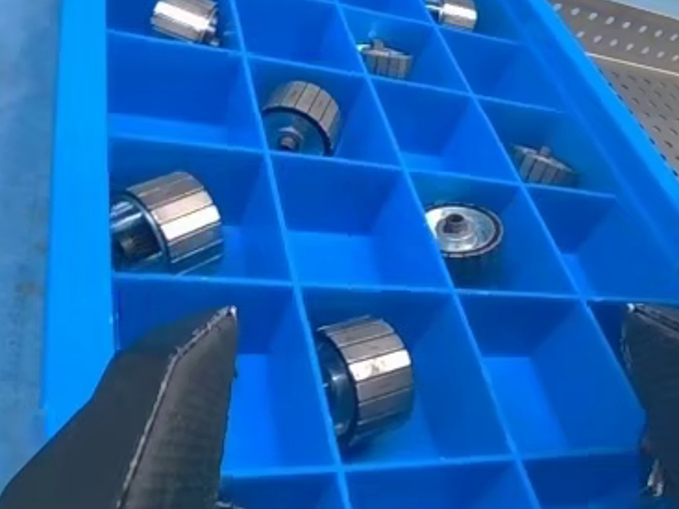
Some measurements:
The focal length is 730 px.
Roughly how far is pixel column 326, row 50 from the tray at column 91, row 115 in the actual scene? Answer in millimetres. 150 millimeters
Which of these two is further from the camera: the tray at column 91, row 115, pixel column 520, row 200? Pixel column 520, row 200
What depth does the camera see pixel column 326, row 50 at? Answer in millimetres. 326 millimeters
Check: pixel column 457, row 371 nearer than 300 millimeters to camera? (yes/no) Yes
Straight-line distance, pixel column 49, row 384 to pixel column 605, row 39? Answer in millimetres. 447 millimeters
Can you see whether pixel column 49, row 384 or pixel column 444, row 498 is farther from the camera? Pixel column 444, row 498
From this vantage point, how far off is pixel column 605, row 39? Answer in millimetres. 484 millimeters
